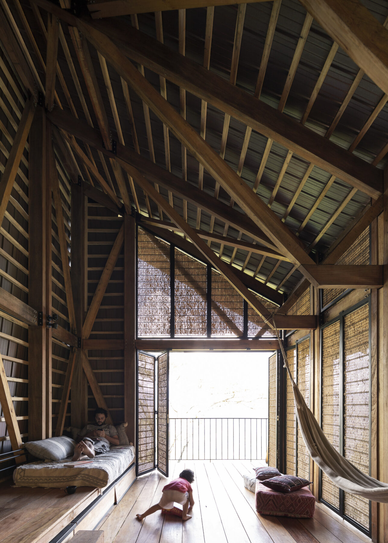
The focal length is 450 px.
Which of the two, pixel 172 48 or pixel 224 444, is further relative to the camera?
pixel 224 444

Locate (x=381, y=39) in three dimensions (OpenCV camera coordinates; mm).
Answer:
(770, -954, 1836)

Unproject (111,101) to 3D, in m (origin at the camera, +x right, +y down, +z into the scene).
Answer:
(-0.86, -1.76, 4.64)

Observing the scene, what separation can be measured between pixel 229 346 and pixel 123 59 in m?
5.30

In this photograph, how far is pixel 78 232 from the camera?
753 centimetres

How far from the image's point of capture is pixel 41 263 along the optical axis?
5.21 m

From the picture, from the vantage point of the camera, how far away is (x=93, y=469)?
172 inches

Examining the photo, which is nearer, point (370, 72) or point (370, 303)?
point (370, 72)

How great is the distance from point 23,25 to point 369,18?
3680mm

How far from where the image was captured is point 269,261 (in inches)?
275

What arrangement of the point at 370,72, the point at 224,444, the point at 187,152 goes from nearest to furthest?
the point at 370,72 → the point at 187,152 → the point at 224,444

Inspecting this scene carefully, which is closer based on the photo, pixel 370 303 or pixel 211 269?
pixel 370 303

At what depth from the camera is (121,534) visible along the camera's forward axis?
4.11 m

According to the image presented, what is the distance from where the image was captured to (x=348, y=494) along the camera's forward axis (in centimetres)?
440

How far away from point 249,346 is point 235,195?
15.4ft

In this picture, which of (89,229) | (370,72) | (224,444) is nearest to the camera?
(370,72)

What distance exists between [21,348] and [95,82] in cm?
294

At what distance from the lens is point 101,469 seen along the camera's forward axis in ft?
14.4

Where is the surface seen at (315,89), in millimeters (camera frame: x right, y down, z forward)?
(861, -1291, 3168)

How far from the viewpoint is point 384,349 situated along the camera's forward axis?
343cm

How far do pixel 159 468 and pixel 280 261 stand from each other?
3898 millimetres

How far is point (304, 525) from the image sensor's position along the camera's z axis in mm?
4457

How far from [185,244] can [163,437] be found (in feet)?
10.7
